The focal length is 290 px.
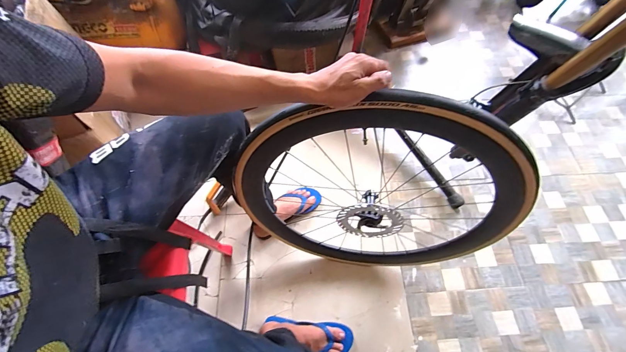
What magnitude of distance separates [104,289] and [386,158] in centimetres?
98.3

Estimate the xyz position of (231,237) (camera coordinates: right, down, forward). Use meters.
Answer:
(-0.282, 0.212, 1.007)

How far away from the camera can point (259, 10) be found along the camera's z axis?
39.68 inches

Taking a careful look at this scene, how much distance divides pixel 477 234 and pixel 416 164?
422 mm

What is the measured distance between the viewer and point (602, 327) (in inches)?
35.48

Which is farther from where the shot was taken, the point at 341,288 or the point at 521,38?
the point at 341,288

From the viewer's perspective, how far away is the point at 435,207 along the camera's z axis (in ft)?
3.596

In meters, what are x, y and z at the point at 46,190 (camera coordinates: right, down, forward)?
(-0.259, 0.014, 0.283)

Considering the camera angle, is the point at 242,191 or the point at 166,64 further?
the point at 242,191

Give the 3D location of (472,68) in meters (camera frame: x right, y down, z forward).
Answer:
(0.771, -0.519, 1.403)

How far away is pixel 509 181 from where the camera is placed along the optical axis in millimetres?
558

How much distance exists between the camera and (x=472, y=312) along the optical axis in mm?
919

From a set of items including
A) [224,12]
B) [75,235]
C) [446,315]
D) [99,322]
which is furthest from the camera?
[224,12]

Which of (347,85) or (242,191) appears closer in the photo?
(347,85)

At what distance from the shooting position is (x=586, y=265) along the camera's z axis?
98.9 cm

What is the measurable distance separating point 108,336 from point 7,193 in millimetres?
258

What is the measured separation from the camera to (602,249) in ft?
3.318

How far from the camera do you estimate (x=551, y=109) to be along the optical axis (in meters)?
1.273

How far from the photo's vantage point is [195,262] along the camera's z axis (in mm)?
955

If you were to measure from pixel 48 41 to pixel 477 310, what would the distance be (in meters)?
1.141

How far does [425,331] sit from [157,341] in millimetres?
781

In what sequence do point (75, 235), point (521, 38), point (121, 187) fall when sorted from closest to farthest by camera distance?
point (75, 235), point (121, 187), point (521, 38)

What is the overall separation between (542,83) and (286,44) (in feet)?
2.640
